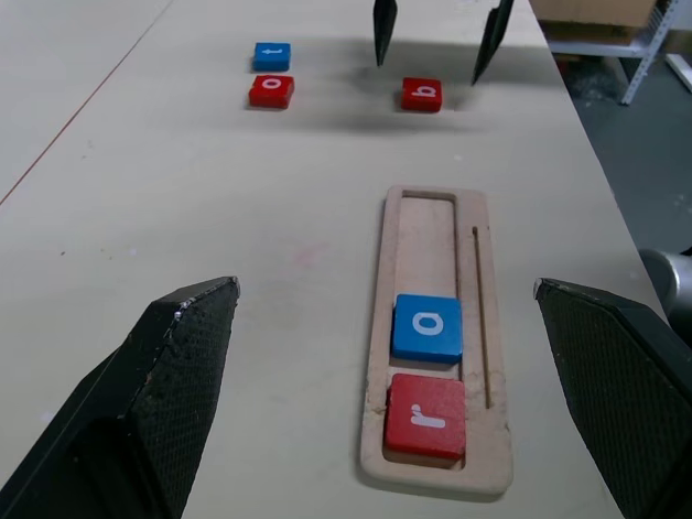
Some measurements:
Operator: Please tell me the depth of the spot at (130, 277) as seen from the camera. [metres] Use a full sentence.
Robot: Relative to the camera, the spot at (130, 277) sits at a depth of 0.233 m.
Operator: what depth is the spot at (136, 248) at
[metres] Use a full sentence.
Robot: The range from the camera to the spot at (136, 248) is 0.245 m.
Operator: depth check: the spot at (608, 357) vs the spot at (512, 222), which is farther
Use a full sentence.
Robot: In terms of distance to the camera, between the spot at (608, 357) and the spot at (512, 222) the larger belongs to the spot at (512, 222).
